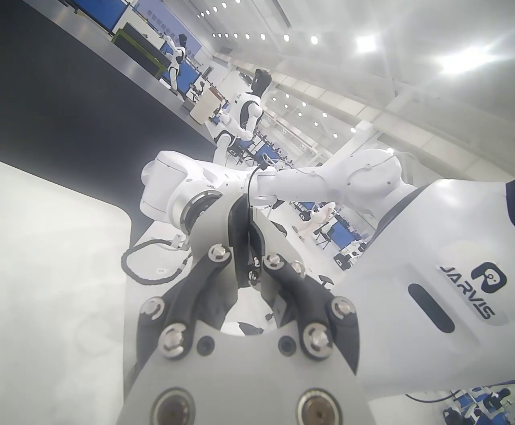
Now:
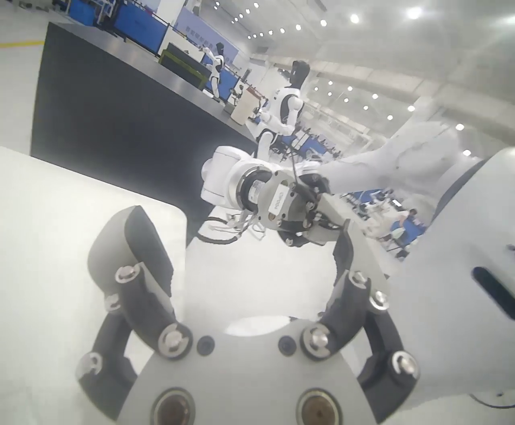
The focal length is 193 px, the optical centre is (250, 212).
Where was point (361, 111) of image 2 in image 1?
[311, 126]
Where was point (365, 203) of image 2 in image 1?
[311, 211]
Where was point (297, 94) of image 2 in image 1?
[257, 102]
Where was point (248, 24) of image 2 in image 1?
[213, 22]
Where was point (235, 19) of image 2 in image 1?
[201, 14]
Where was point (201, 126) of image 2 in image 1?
[156, 120]
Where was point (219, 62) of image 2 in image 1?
[181, 53]
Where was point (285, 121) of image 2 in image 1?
[244, 126]
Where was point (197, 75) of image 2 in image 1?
[155, 62]
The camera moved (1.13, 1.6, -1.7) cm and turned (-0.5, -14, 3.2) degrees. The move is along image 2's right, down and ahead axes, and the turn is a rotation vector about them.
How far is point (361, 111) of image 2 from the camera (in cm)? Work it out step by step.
In image 1: (311, 126)
Lens distortion: small
Corrected for the turn = (311, 126) rotated by (0.5, 14, -3.2) degrees = (363, 109)
Parallax in x = 363 - 361 = 2 px, too small to triangulate
Estimated depth ≈ 656.2 cm
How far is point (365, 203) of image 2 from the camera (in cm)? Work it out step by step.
In image 1: (311, 211)
Lens distortion: small
Corrected for the turn = (311, 211) rotated by (0.5, 14, -3.2) degrees = (368, 204)
Parallax in x = 368 - 365 = 3 px, too small to triangulate
Estimated depth ≈ 653.7 cm
